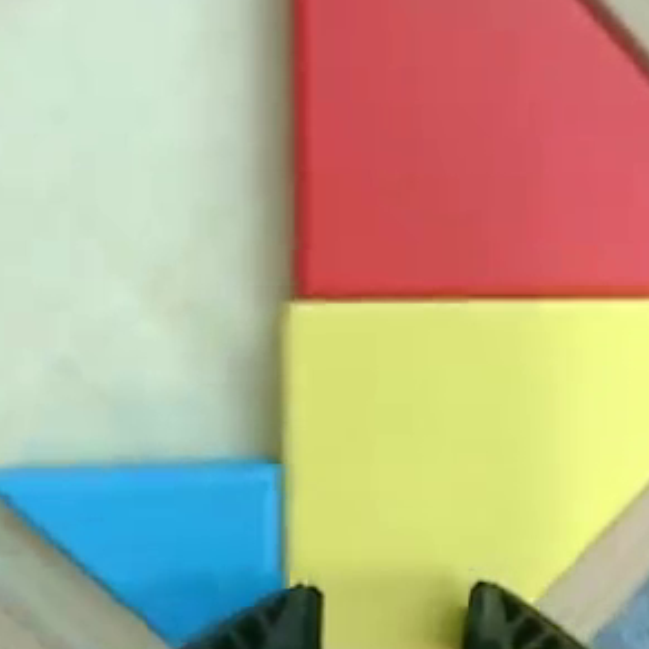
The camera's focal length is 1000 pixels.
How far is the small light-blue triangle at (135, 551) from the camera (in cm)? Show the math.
Physical size ≈ 1.9 cm
Opposite edges: (133, 467), (138, 616)
Size in the image = √((138 − 133)² + (616 − 467)²) = 149 px
Distance = focal length × physical size ÷ size in the image = 1000 × 1.9 ÷ 149 = 12.8 cm
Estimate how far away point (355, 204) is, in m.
0.12
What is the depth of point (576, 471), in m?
0.13
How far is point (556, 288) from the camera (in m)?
0.13
